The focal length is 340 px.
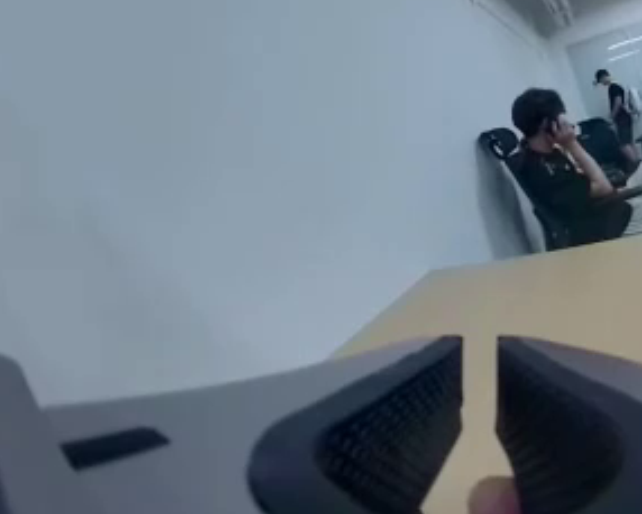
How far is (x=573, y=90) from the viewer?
11.085 ft

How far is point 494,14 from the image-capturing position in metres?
1.977

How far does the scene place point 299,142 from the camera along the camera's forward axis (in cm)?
82.8

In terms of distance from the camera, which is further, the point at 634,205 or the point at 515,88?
the point at 515,88

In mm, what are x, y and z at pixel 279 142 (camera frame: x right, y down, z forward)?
(-105, -253, 792)

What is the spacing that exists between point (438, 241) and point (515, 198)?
900 millimetres

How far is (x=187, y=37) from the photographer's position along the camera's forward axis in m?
0.652

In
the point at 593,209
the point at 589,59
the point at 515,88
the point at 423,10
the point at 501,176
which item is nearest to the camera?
the point at 593,209

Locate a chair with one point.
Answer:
[524,198]

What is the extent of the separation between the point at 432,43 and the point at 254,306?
51.54 inches

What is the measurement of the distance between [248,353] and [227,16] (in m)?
0.708

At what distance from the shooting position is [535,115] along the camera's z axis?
1120mm

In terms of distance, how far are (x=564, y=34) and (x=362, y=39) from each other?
4450 mm

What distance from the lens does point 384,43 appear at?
41.70 inches

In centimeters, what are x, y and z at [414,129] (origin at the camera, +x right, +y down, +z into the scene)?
(31.0, -45.3, 113.5)

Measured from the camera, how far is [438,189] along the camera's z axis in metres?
1.189

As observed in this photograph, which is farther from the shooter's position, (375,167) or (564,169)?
(564,169)

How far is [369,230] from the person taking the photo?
94.6cm
